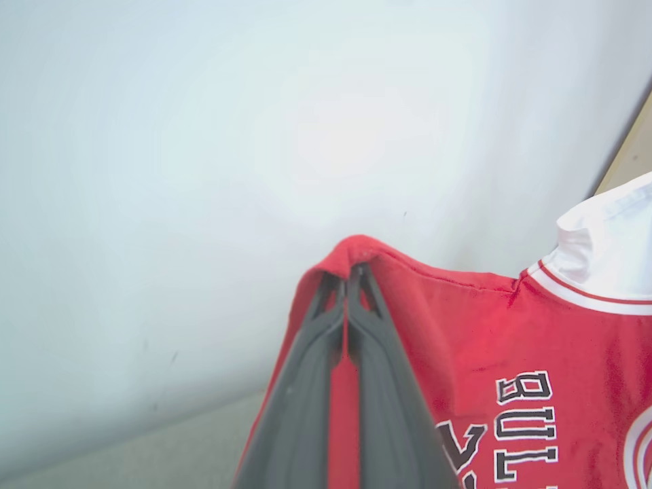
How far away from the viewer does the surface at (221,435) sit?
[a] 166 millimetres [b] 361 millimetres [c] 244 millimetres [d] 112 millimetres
b

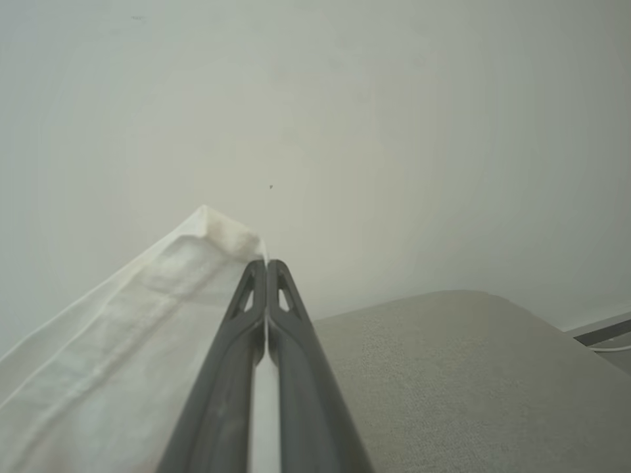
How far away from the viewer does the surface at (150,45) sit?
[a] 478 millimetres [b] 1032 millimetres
a

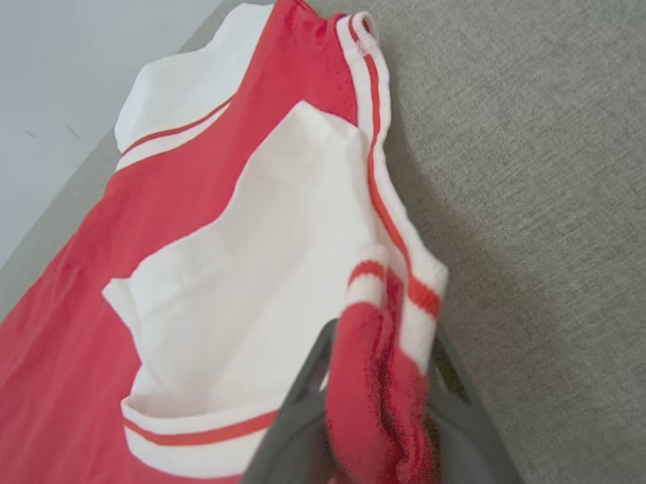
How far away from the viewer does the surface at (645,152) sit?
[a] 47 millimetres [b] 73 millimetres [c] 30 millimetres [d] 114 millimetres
d

